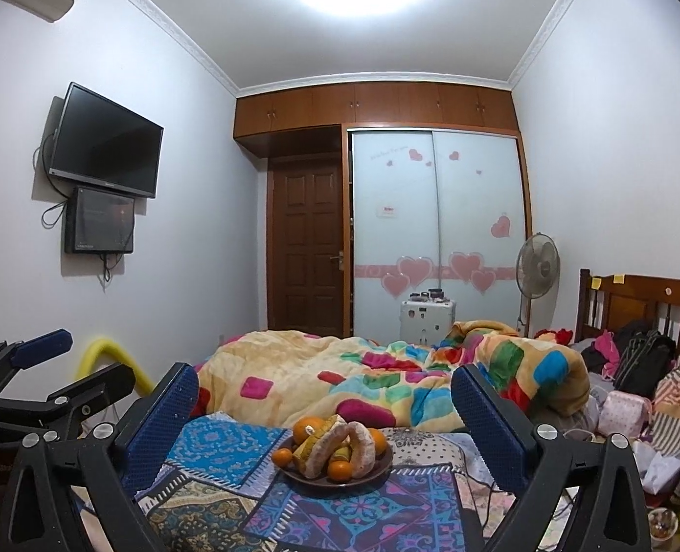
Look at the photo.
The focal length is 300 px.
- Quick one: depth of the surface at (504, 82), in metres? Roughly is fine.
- 2.01 m
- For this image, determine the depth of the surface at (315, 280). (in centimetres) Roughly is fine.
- 303 cm
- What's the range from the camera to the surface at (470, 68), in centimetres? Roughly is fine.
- 193 cm
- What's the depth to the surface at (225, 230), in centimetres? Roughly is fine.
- 242 cm
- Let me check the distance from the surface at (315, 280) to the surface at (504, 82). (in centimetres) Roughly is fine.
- 270 cm
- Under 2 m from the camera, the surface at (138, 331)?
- Yes
